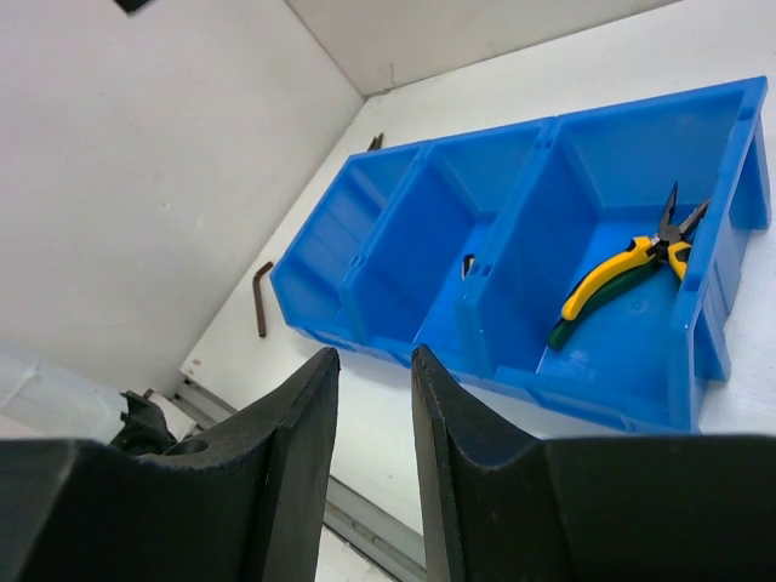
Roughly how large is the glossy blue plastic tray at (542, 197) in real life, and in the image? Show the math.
Real span ≈ 44.3 cm
Edge pixels: (306, 334), (745, 249)
Span in pixels = √((745 - 306)² + (334 - 249)²) = 447 px
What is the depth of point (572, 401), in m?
0.329
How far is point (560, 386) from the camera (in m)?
0.335
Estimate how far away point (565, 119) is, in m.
0.412
